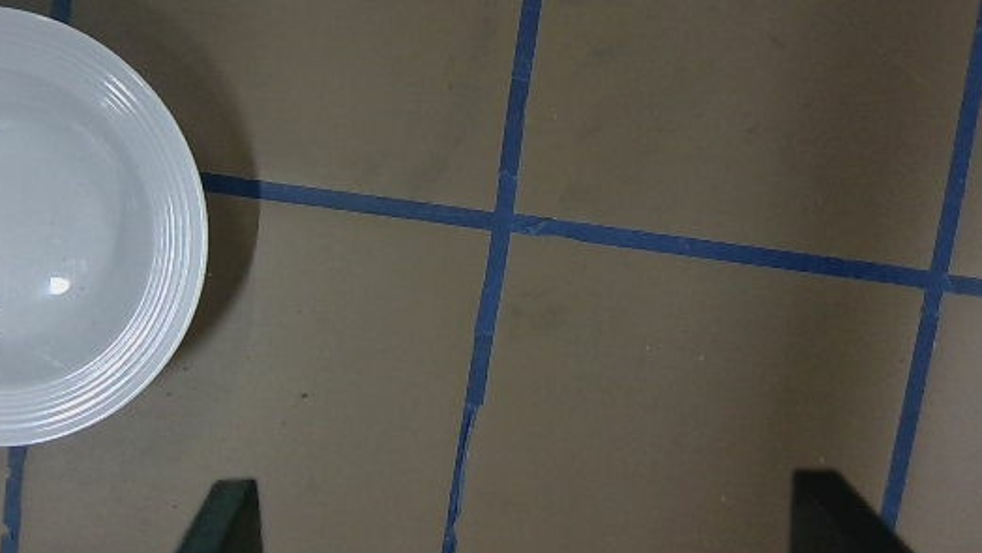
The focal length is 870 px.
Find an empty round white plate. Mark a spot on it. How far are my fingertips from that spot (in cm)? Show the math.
Where the fingertips would meet: pixel (519, 493), depth ≈ 16.0 cm
Empty round white plate: pixel (12, 222), depth ≈ 46.2 cm
Ahead = object depth - fingertip depth = 46.2 - 16.0 = 30.2 cm
Right of the fingertips ≈ -24.7 cm
Down from the fingertips ≈ -3.5 cm
Straight-line distance = sqrt(ahead^2 + right^2 + down^2) = sqrt(30.2^2 + (-24.7)^2 + (-3.5)^2) = 39.2 cm
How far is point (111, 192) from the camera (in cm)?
45.6
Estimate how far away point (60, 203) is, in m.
0.460
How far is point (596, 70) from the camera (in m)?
0.458
